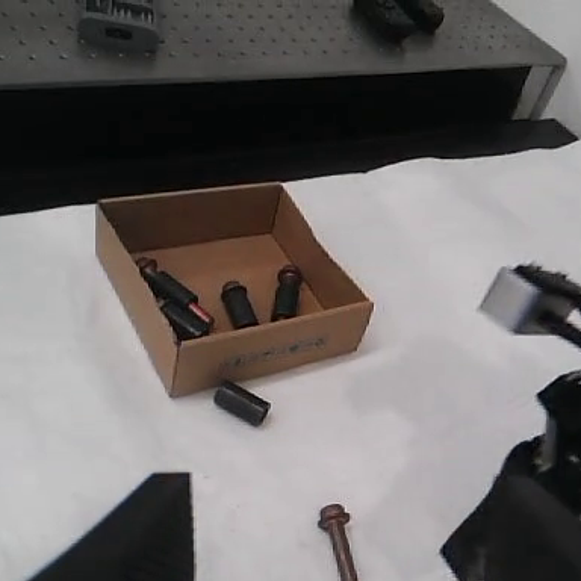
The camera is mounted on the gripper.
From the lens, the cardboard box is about 19.8 in away.
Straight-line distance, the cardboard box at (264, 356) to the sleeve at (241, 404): 1.5 in.
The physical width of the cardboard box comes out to 6.1 in.
